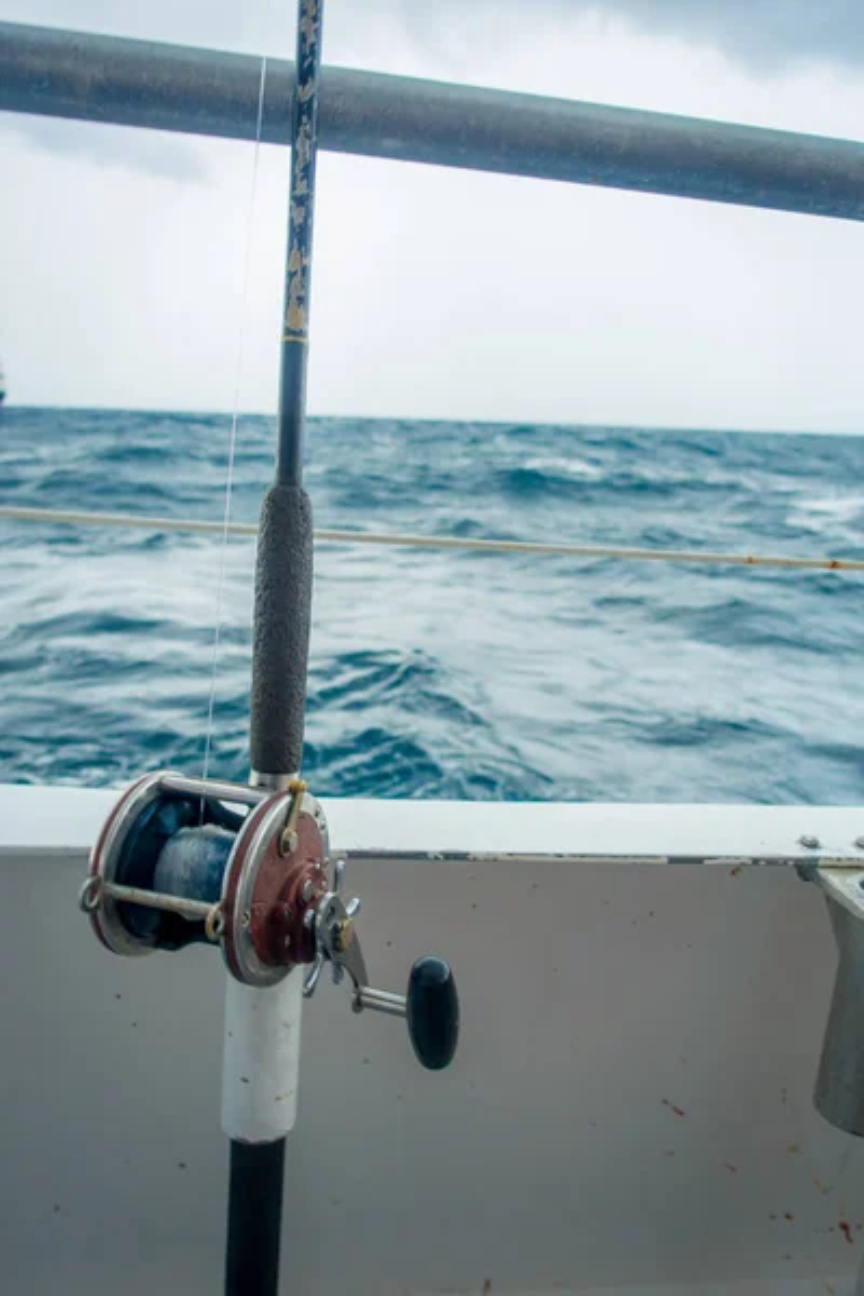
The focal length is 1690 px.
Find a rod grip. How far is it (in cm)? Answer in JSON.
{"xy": [281, 631], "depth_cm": 94.3}
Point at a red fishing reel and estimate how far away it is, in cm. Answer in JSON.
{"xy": [249, 897], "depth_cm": 86.2}
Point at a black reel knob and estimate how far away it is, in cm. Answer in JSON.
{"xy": [433, 1011], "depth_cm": 91.7}
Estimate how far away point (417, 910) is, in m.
1.224
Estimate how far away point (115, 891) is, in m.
0.893
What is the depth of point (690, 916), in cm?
125.8
